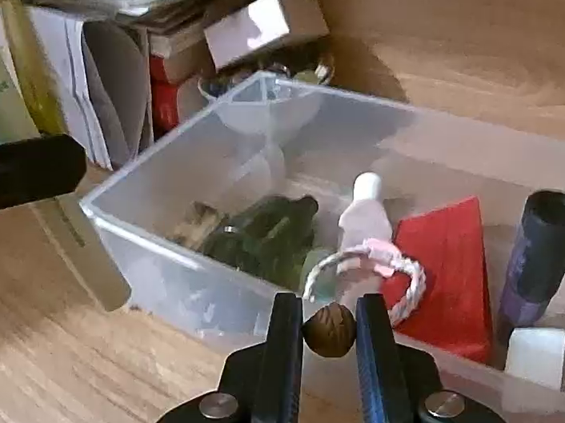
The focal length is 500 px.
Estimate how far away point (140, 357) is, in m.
0.243
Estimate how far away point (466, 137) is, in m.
0.277
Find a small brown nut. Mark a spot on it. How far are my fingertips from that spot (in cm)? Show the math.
Where the fingertips would meet: pixel (327, 324), depth ≈ 12.9 cm
Small brown nut: pixel (329, 334), depth ≈ 11.9 cm
Forward = object depth − fingertip depth = 11.9 − 12.9 = -1.0 cm
Right of the fingertips ≈ 0.0 cm
Down from the fingertips ≈ 0.0 cm
Total distance = √(forward² + right² + down²) = √((-1.0)² + 0.0² + 0.0²) = 1.0 cm
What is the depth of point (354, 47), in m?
0.406
